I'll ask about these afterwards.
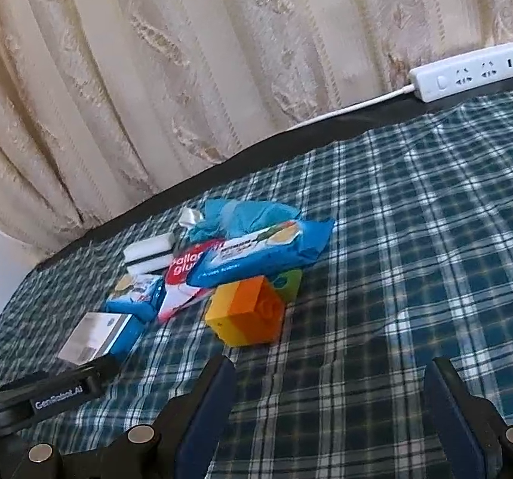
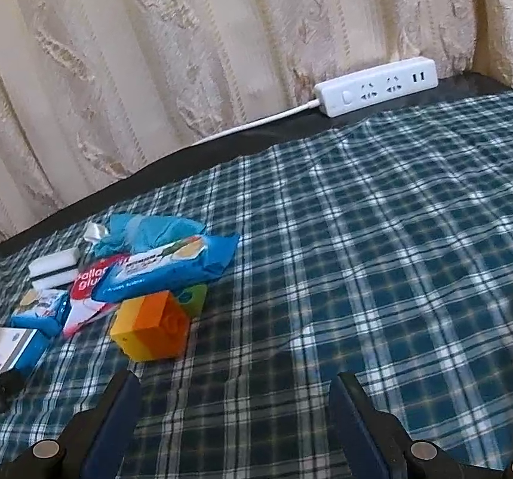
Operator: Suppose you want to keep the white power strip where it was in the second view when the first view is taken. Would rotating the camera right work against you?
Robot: no
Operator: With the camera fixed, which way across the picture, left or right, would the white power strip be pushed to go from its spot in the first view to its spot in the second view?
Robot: left
